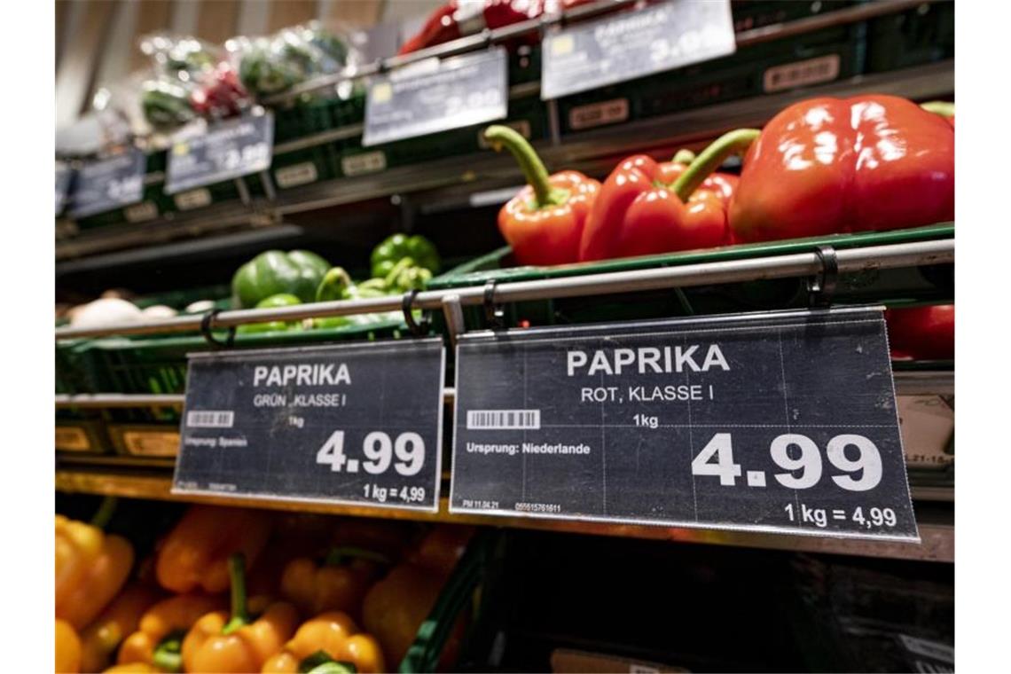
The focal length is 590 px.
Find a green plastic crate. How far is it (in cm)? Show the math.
Pixel: (704, 295)
Endpoints: (433, 287), (946, 267)
Span in the image = √((946 − 433)² + (287 − 267)²) = 513 px
True span ≈ 25.4 cm
Distance from the camera = focal length × true span ÷ span in the image = 590 × 25.4 ÷ 513 = 29.2 cm
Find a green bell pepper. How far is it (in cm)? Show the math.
Pixel: (278, 277)
Endpoints: (231, 287), (329, 266)
Span in the image = √((329 − 231)² + (287 − 266)²) = 100 px
True span ≈ 9.0 cm
Distance from the camera = focal length × true span ÷ span in the image = 590 × 9.0 ÷ 100 = 53.1 cm
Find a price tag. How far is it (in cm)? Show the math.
Pixel: (688, 426)
Endpoints: (458, 421), (899, 434)
Span in the image = √((899 − 458)² + (434 − 421)²) = 441 px
True span ≈ 19.3 cm
Distance from the camera = focal length × true span ÷ span in the image = 590 × 19.3 ÷ 441 = 25.8 cm
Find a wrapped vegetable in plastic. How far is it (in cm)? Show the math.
Pixel: (290, 58)
Endpoints: (235, 66), (351, 45)
Span in the image = √((351 − 235)² + (66 − 45)²) = 118 px
True span ≈ 12.7 cm
Distance from the camera = focal length × true span ÷ span in the image = 590 × 12.7 ÷ 118 = 63.5 cm
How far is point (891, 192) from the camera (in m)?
0.30
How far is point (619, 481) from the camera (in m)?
0.26
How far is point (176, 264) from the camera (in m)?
0.85
